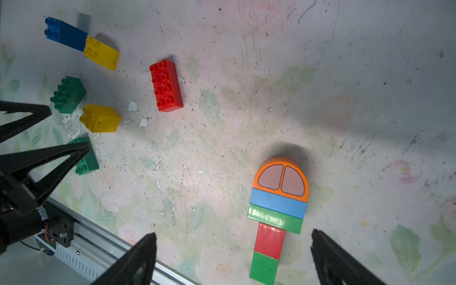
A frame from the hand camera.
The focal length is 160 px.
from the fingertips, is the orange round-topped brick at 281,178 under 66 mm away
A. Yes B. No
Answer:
B. No
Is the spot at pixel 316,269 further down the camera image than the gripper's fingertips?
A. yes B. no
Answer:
A. yes
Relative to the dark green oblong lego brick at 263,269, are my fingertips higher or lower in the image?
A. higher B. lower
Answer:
A. higher
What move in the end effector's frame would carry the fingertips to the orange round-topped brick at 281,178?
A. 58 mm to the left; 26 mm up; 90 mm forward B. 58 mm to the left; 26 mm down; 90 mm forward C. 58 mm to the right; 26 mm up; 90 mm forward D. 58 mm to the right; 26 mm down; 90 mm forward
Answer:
D. 58 mm to the right; 26 mm down; 90 mm forward
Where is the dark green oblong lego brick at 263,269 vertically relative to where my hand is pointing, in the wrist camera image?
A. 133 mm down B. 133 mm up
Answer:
A. 133 mm down
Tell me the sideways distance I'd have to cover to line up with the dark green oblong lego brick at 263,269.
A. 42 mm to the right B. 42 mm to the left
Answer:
A. 42 mm to the right
